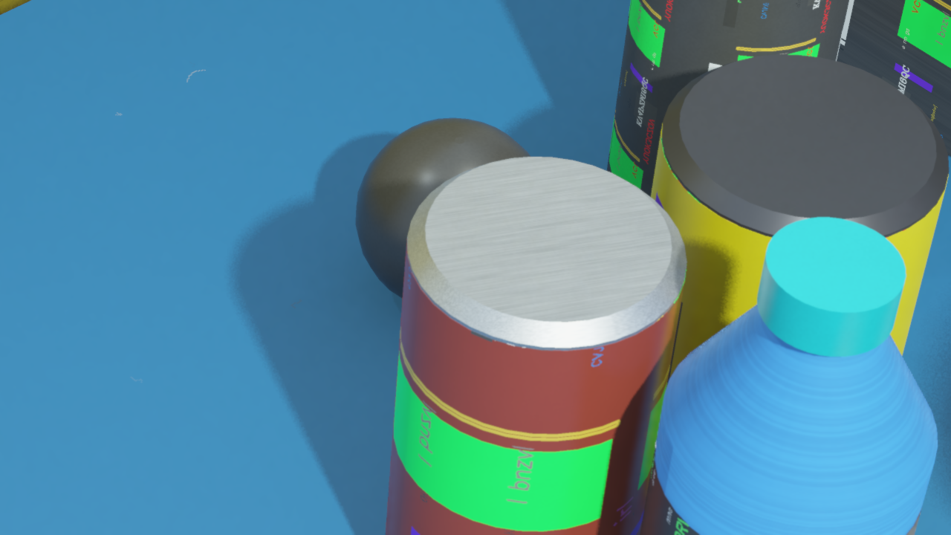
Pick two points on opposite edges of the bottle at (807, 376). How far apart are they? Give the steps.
Actual size ≈ 5.4 cm
Opposite edges: (672, 376), (912, 376)
Apparent size = 912 - 672 = 240 px
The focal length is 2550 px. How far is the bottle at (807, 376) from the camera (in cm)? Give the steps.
Depth = focal length × actual size / apparent size = 2550 × 5.4 / 240 = 57.4 cm
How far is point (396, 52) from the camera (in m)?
0.844
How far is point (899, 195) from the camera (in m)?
0.637
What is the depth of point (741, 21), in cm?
71.2
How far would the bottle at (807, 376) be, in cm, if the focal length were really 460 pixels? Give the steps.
Depth = focal length × actual size / apparent size = 460 × 5.4 / 240 = 10.3 cm
